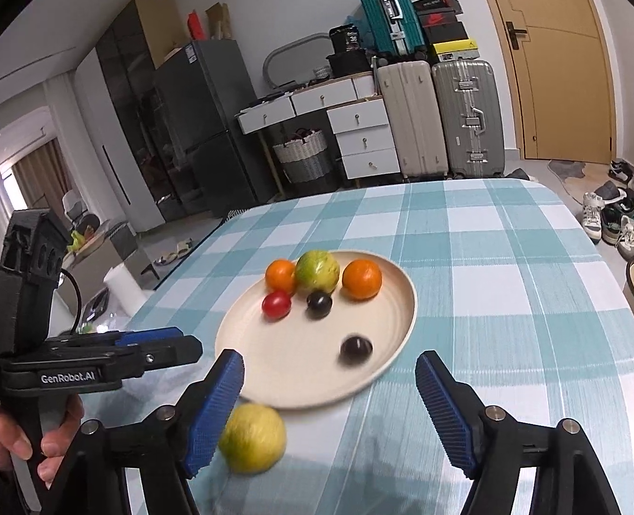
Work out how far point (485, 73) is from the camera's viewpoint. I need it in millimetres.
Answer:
About 1194 mm.
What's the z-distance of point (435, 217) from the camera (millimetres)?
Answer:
Around 405 mm.
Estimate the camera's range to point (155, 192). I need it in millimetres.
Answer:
2798 mm or so.
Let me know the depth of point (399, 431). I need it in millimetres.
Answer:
That's 172 mm.
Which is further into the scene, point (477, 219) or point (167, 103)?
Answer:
Point (167, 103) is further.
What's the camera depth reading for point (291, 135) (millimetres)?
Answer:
Roughly 2102 mm.
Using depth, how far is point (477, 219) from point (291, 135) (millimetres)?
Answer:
2003 mm
